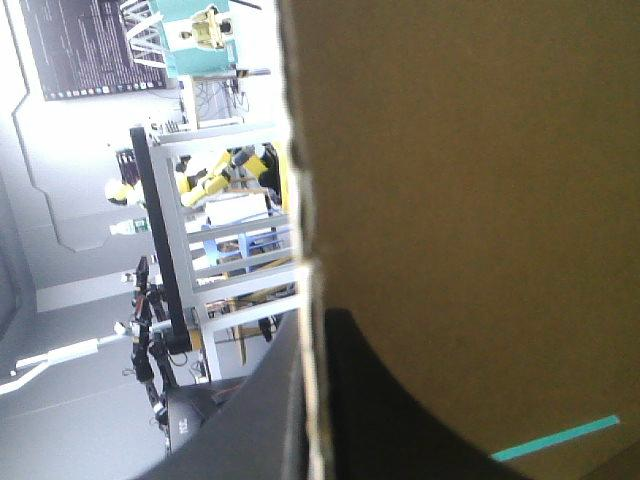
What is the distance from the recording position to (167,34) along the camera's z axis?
98.94 inches

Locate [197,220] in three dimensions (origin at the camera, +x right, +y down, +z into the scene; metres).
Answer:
(-1.009, 0.046, 4.216)

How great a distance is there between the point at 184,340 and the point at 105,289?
388.7 cm

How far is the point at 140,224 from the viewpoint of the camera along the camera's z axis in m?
2.681

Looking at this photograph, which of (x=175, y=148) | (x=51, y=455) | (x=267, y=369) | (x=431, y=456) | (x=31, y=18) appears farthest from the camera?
(x=31, y=18)

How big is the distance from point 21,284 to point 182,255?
4246 mm

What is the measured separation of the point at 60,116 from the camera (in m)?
5.060

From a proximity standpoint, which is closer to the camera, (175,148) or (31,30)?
(175,148)

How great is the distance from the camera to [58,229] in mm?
5298

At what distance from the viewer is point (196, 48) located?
263.4 cm

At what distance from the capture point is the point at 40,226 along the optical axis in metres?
5.241

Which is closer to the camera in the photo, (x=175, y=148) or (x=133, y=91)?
(x=175, y=148)

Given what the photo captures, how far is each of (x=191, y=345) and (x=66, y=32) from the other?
163.35 inches

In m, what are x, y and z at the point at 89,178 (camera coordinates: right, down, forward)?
(-2.408, -0.391, 5.299)

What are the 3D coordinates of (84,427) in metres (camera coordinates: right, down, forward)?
(-1.594, 1.466, 3.445)

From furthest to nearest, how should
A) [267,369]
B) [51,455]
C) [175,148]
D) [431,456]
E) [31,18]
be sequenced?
1. [31,18]
2. [51,455]
3. [175,148]
4. [267,369]
5. [431,456]

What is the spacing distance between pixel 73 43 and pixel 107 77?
426mm

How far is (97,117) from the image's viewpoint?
16.975 ft

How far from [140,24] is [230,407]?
2882mm

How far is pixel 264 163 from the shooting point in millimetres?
3754

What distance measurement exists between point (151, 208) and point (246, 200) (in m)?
2.427

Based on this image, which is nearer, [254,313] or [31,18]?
[254,313]

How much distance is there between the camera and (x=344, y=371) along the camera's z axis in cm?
8.7
